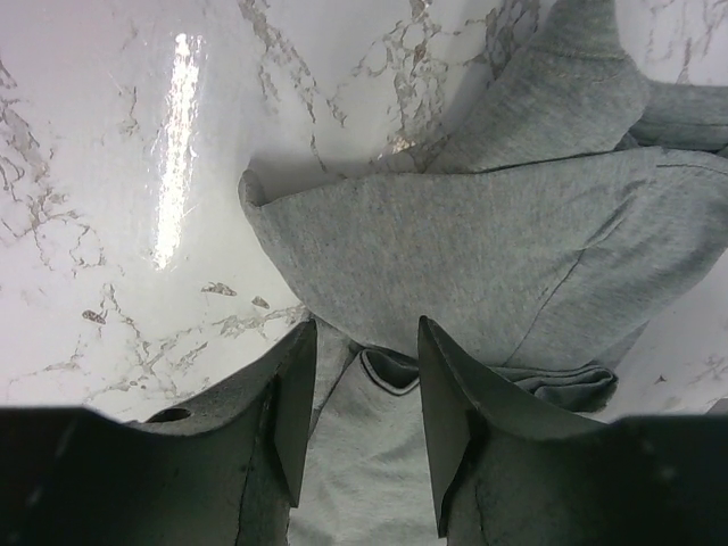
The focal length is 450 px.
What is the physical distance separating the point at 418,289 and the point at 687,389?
239 mm

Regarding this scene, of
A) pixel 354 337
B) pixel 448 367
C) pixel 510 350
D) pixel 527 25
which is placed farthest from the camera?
pixel 510 350

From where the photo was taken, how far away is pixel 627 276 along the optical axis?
0.227m

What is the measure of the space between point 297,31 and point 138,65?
60mm

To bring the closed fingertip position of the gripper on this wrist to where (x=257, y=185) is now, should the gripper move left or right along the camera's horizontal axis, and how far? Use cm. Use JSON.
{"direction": "left", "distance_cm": 4.7}

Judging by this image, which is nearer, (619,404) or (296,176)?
(296,176)

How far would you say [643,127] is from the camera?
7.86 inches

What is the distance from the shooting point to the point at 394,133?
0.191 metres

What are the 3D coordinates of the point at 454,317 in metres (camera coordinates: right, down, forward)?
(0.043, 0.022, 0.227)

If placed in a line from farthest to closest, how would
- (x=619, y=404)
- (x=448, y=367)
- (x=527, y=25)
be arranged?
(x=619, y=404) → (x=527, y=25) → (x=448, y=367)

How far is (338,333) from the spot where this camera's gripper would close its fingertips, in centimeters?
8.2

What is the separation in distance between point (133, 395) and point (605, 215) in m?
0.257

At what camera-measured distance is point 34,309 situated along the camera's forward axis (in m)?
0.208

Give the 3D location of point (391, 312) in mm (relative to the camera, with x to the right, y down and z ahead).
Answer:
(11, 18, 220)

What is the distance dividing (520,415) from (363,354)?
0.154 metres

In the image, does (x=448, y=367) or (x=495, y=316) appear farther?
(x=495, y=316)

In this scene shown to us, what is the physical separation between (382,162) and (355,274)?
2.07 inches

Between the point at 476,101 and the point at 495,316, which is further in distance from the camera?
the point at 495,316

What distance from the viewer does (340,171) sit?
196mm

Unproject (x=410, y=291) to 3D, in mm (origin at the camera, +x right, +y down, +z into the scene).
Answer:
(19, 8, 216)

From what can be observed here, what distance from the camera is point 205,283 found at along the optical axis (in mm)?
214

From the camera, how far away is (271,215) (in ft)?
0.597

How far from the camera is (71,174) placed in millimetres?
179

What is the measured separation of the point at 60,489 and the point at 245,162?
0.558 ft

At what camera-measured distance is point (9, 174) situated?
0.176 meters

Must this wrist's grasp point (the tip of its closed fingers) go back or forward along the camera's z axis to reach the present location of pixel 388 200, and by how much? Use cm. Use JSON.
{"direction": "forward", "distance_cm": 4.5}

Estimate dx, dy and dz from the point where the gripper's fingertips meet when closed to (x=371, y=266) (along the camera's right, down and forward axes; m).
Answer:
(0.002, -0.022, 0.059)
